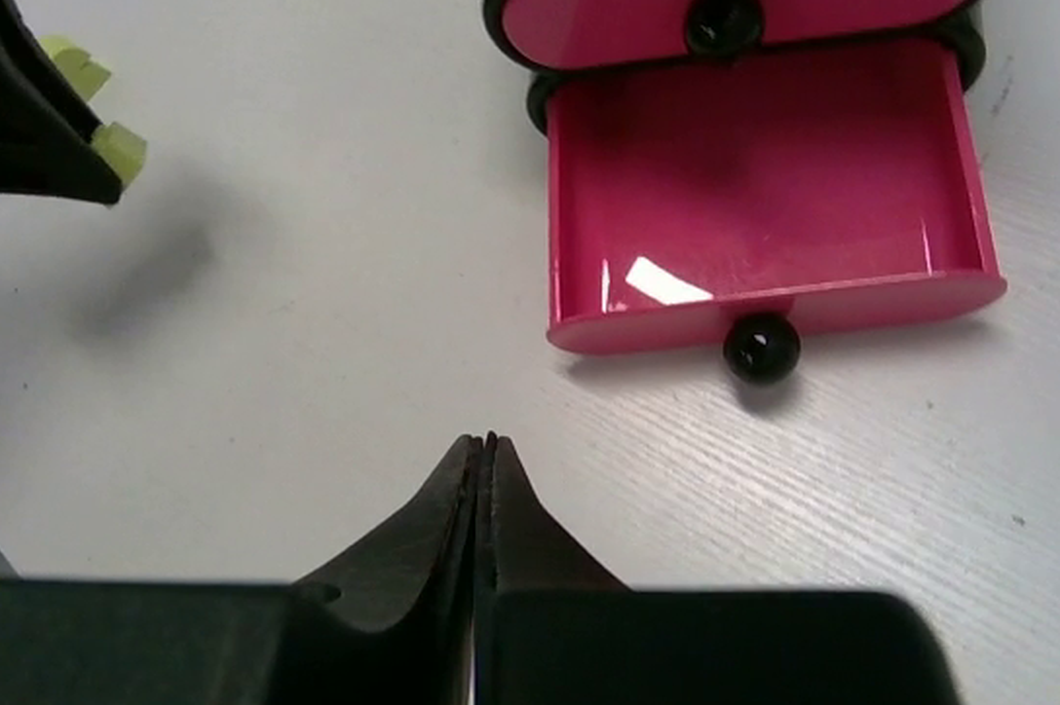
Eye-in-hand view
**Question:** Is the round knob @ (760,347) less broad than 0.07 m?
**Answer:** yes

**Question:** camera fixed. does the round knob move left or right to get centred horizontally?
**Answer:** left

